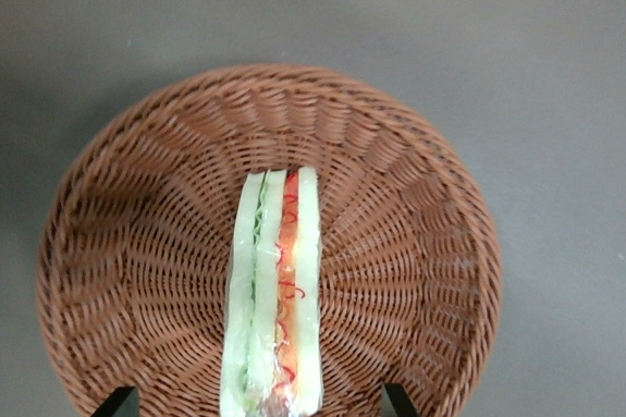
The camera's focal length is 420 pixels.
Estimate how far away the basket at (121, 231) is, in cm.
26.6
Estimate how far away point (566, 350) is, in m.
0.35
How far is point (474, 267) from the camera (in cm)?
28.1
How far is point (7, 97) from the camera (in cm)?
28.8
